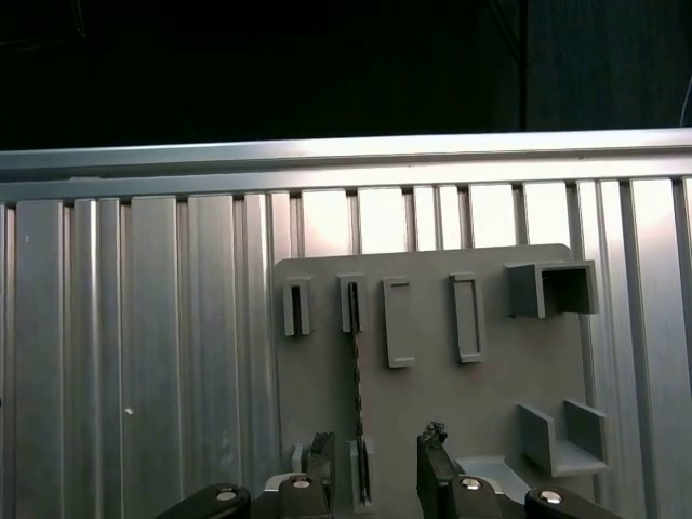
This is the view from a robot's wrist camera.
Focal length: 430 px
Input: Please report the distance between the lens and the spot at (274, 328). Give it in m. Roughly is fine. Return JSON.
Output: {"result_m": 0.29}
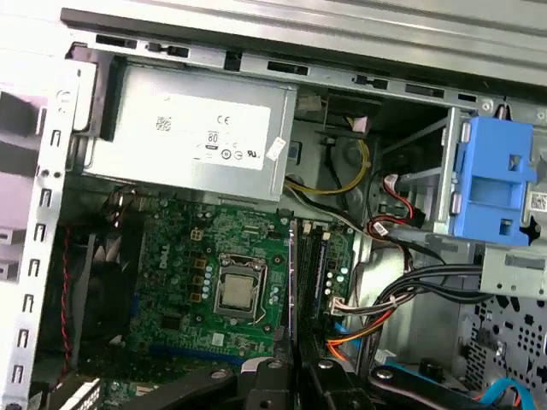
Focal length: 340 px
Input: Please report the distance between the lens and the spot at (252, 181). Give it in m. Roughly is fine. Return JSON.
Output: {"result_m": 0.23}
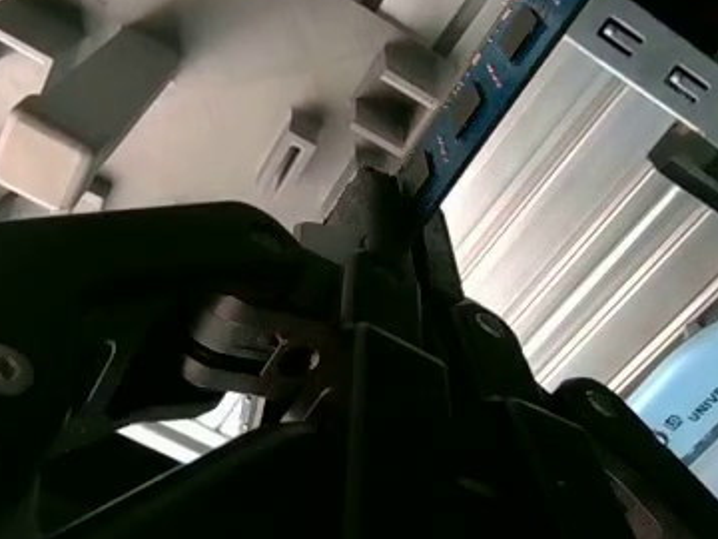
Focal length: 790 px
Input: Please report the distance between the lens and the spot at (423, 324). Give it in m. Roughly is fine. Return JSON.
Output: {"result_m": 0.13}
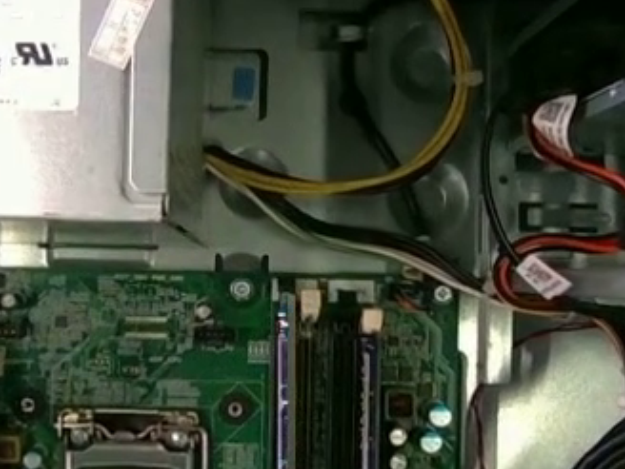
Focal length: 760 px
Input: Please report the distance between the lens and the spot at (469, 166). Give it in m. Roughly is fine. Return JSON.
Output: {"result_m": 0.29}
